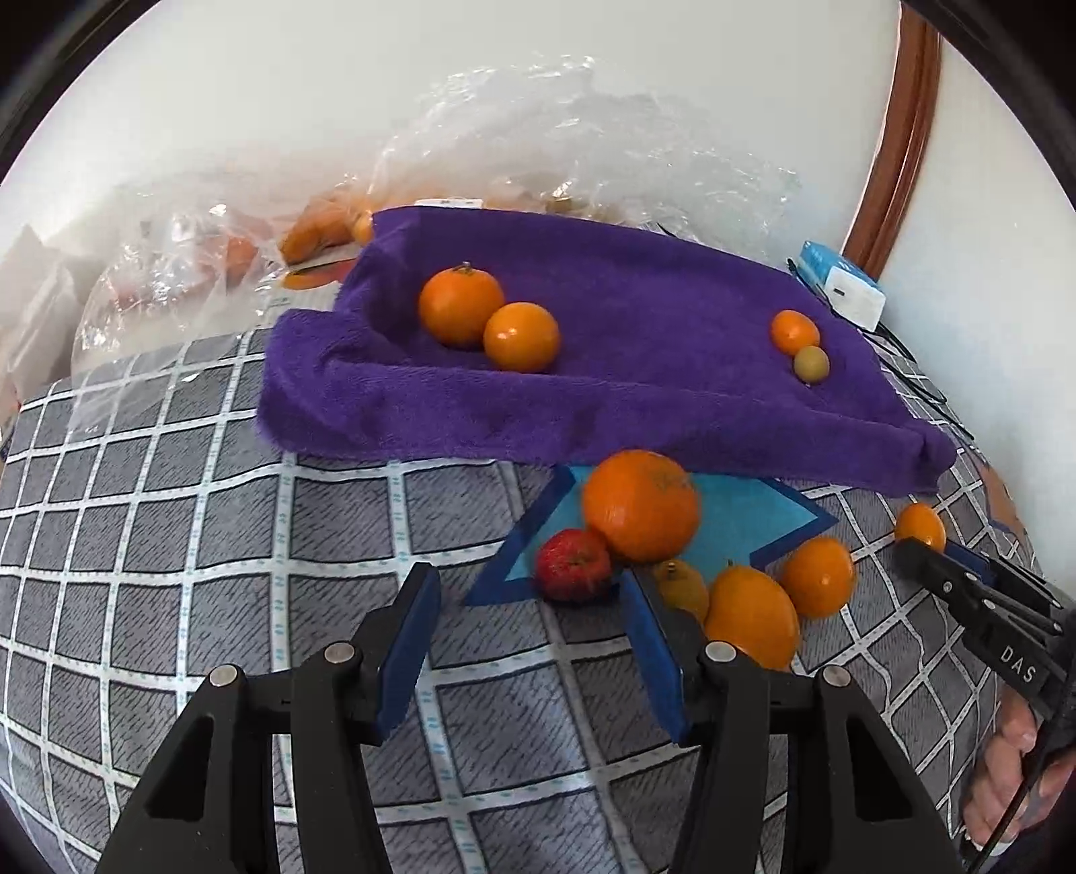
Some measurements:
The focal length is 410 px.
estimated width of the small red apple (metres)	0.023
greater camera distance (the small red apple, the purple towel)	purple towel
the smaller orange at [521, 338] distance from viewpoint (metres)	0.170
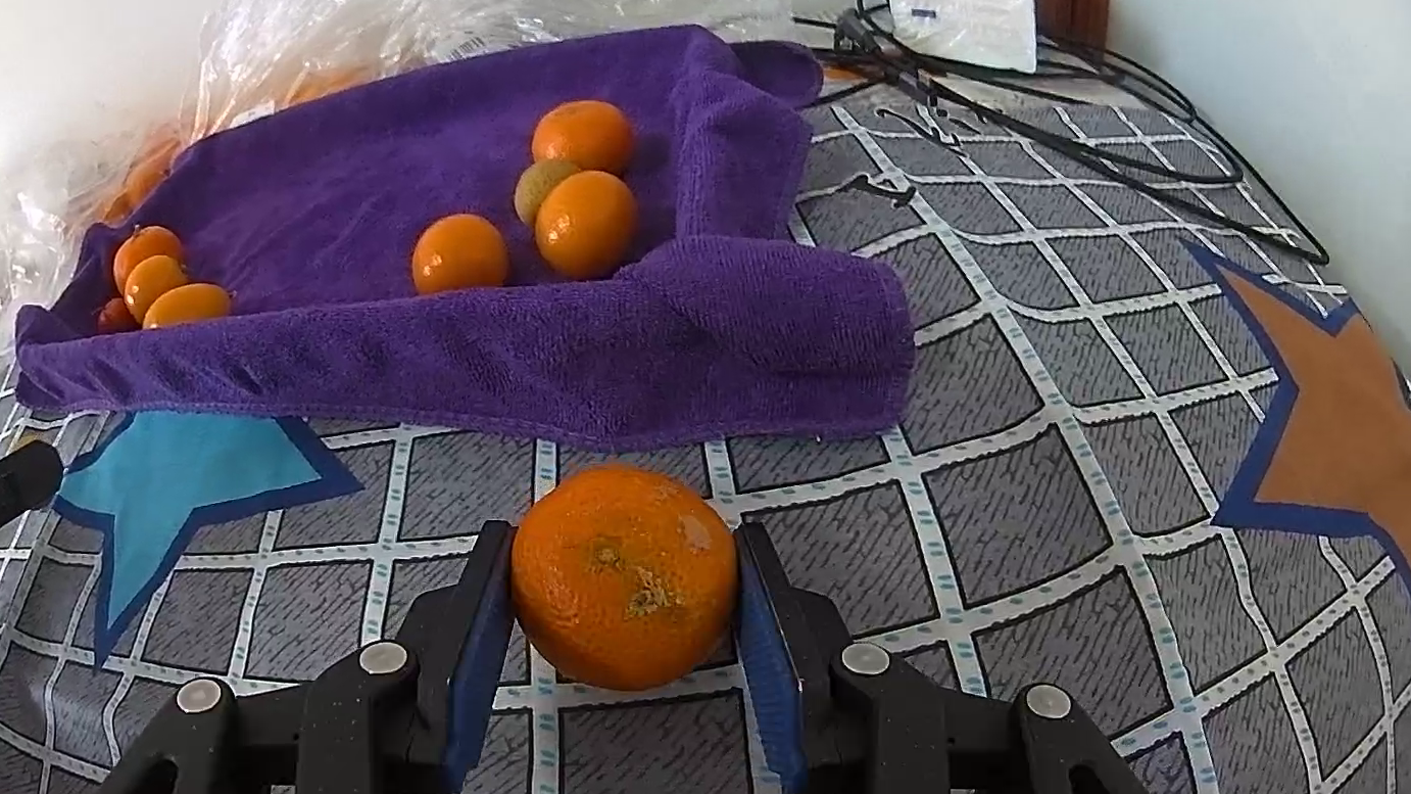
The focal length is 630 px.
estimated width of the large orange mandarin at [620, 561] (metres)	0.039
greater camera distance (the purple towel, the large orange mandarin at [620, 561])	purple towel
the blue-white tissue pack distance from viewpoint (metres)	0.270
